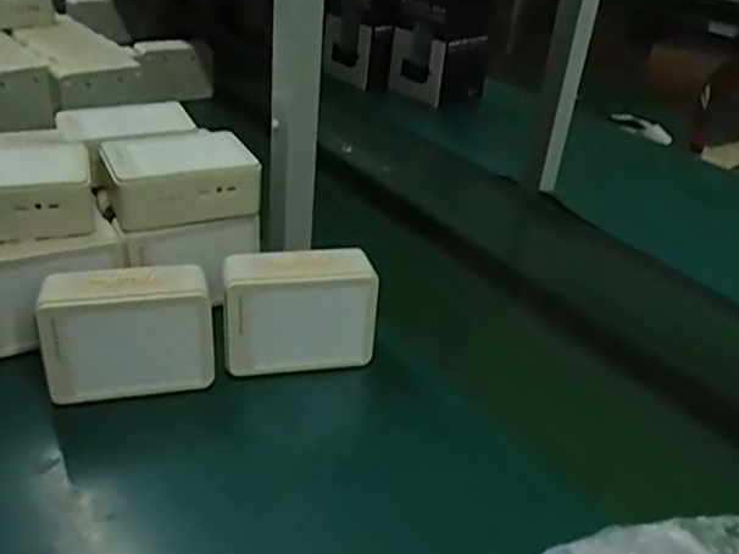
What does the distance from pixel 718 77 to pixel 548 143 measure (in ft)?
2.254

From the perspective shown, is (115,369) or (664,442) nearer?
(115,369)

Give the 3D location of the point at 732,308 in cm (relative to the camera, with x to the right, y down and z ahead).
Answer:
(39.9, 3.4, 78.3)

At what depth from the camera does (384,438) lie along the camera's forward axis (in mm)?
669

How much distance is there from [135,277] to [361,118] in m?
0.867

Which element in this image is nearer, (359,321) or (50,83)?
(359,321)

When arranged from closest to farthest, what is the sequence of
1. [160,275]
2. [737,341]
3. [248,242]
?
1. [160,275]
2. [248,242]
3. [737,341]

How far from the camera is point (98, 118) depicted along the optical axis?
0.719 meters

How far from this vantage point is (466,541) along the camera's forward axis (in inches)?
28.92

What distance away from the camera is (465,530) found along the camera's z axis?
733mm

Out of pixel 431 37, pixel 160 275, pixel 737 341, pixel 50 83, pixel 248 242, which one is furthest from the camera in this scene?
pixel 431 37

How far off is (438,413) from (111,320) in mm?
318

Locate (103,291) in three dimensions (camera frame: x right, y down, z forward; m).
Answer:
(-0.225, 0.012, 0.599)

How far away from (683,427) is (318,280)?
0.466 meters

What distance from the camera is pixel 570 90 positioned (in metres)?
0.963

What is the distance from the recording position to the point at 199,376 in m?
0.640

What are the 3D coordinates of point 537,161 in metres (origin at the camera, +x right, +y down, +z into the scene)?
(0.242, -0.167, 1.028)

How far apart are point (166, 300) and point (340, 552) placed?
287 millimetres

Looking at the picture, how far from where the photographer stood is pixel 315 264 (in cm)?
63.2

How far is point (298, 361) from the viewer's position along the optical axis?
652 mm

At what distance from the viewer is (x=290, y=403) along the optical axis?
63.8 cm

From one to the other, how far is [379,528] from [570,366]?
0.262 meters

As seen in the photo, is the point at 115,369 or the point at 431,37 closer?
the point at 115,369
